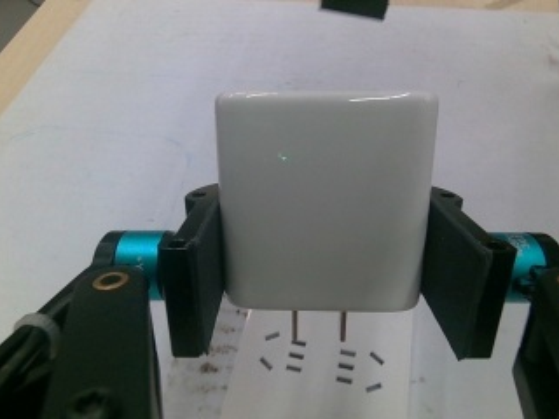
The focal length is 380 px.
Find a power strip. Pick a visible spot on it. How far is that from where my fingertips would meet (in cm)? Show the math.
Where the fingertips would meet: at (319, 231), depth ≈ 11.2 cm
Power strip: at (325, 362), depth ≈ 19.0 cm
Ahead = object depth − fingertip depth = 19.0 − 11.2 = 7.8 cm
Right of the fingertips ≈ 1.1 cm
Down from the fingertips ≈ 7.1 cm
Total distance = √(ahead² + right² + down²) = √(7.8² + 1.1² + 7.1²) = 10.6 cm
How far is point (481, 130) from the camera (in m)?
0.29
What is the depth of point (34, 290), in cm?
25.6
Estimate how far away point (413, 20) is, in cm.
37.0
